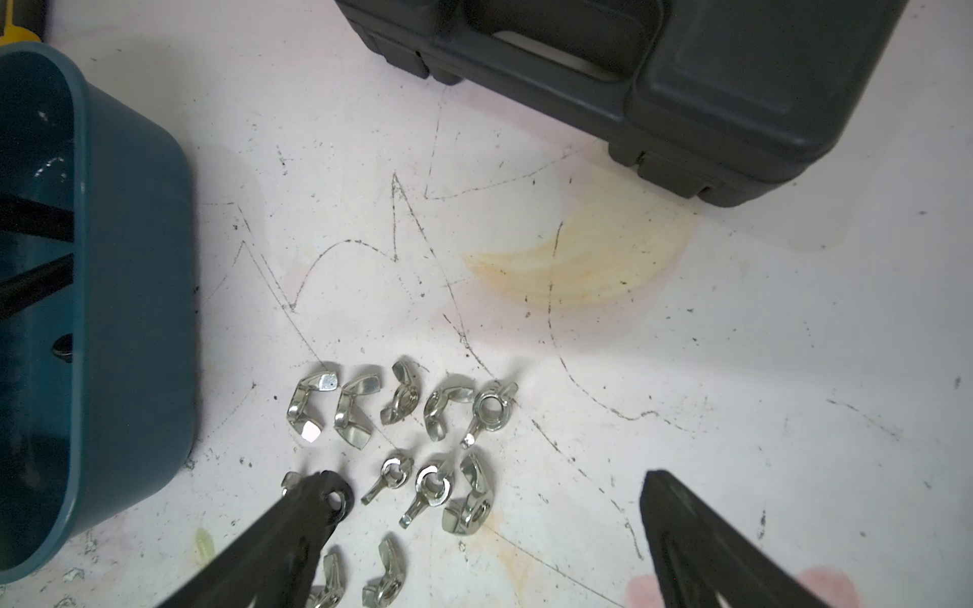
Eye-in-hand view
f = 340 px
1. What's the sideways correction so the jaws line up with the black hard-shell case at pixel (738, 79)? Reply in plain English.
The lateral move that lines the hand up with the black hard-shell case at pixel (738, 79) is 87 mm to the right.
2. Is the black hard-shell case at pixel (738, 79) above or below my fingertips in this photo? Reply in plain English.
In the photo, the black hard-shell case at pixel (738, 79) is above the fingertips.
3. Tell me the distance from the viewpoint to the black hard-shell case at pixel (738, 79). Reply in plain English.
The black hard-shell case at pixel (738, 79) is at a depth of 117 mm.
